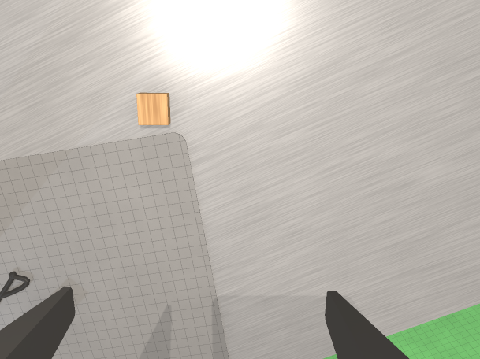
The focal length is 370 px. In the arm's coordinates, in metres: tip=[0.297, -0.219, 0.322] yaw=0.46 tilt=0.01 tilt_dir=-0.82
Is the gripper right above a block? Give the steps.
Block: at (153, 109)
Spot straight below the gripper: (220, 142)
Gap right in the image ~ -0.066 m
Gap up in the image ~ 0.036 m
Image right, in the arm's axes = (cos(yaw), sin(yaw)) = (cos(0.46), sin(0.46)) = (0.896, 0.444)
Image up, in the arm's axes = (-sin(yaw), cos(yaw)) = (-0.444, 0.896)
Move = gap right * image right + gap up * image up = -0.066 * (0.896, 0.444) + 0.036 * (-0.444, 0.896) = (-0.075, 0.003) m
Goal = tip + move = (0.297, -0.219) + (-0.075, 0.003) = (0.222, -0.216) m
Distance to move = sqrt((-0.075)**2 + 0.003**2) = 0.075 m
Lined up (within 0.02 m)? 0.075 >= 0.02, so no
